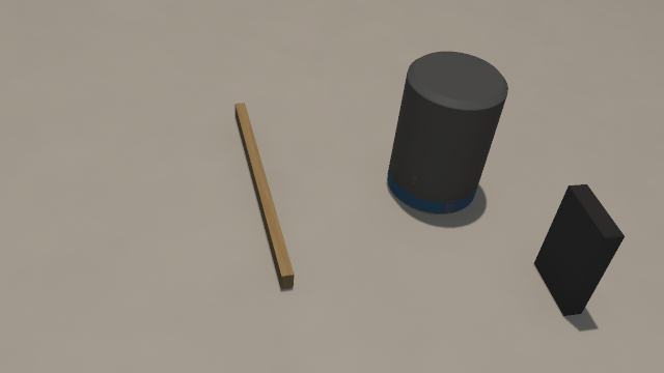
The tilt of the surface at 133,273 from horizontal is 0 degrees.
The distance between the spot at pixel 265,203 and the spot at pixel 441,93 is 154 millimeters.
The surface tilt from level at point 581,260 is 90 degrees.
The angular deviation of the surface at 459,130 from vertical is 0 degrees.
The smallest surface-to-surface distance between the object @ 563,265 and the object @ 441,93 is 69 millimeters.
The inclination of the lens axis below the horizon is 42 degrees.
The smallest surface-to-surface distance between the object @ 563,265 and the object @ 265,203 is 183 millimeters.
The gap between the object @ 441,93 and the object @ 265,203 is 99 millimeters.
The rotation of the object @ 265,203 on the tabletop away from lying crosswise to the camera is 75 degrees.
